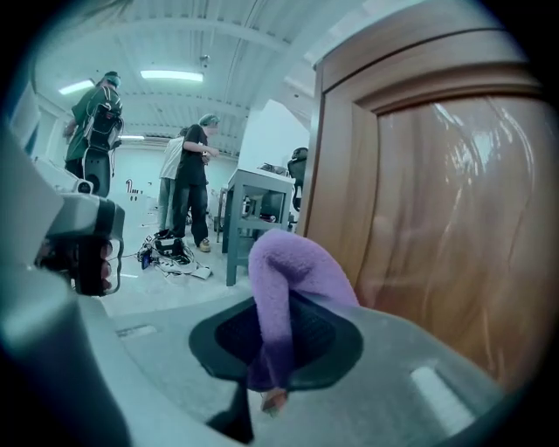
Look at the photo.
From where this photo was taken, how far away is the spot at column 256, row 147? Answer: Looks like 272 centimetres.
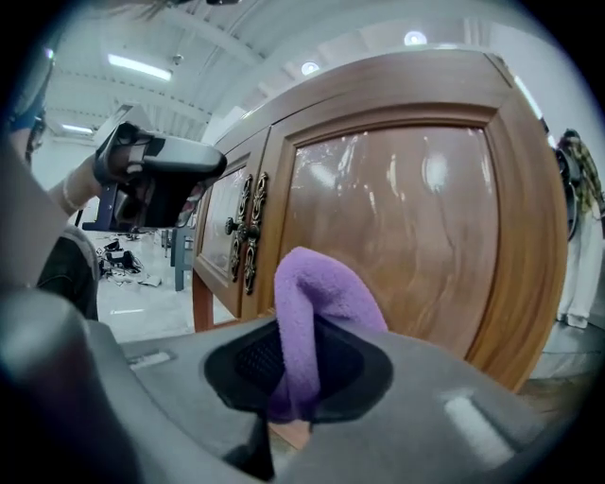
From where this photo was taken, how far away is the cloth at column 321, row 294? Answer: Looks like 9 centimetres.
